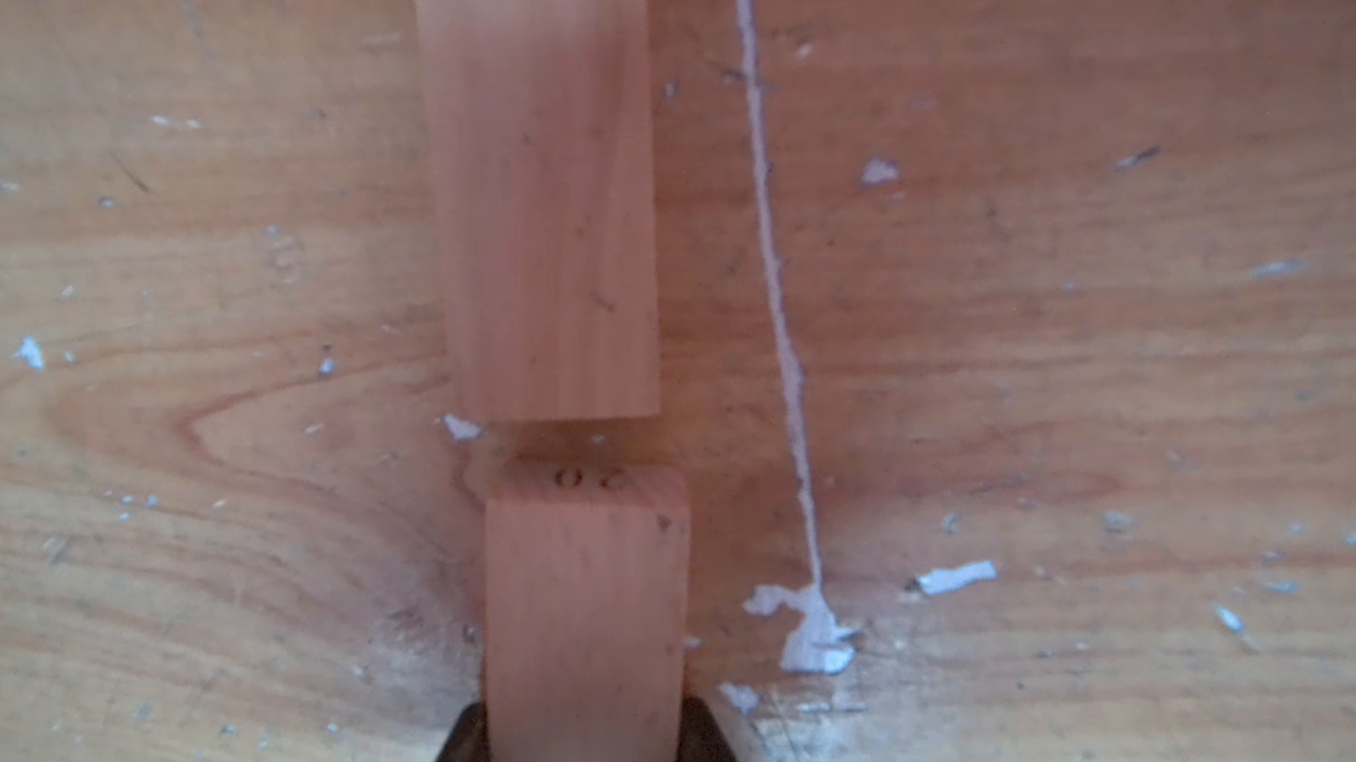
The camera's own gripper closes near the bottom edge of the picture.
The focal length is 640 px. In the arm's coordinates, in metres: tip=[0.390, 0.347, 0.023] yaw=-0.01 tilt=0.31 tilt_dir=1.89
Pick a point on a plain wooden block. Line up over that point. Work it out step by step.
Plain wooden block: at (584, 606)
Where the gripper would land: (591, 736)
Offset right in the image ≈ 0.001 m
Offset up in the image ≈ 0.025 m
Image right, in the arm's axes = (cos(yaw), sin(yaw)) = (cos(-0.01), sin(-0.01)) = (1.000, -0.010)
Image up, in the arm's axes = (-sin(yaw), cos(yaw)) = (0.010, 1.000)
Move = offset right · image right + offset up · image up = 0.001 · (1.000, -0.010) + 0.025 · (0.010, 1.000) = (0.001, 0.025) m
Target = tip + move = (0.390, 0.347) + (0.001, 0.025) = (0.391, 0.372) m
Length of the move = √(0.001² + 0.025²) = 0.025 m
Lined up before the move (within 0.02 m)? 0.025 ≥ 0.02, so no
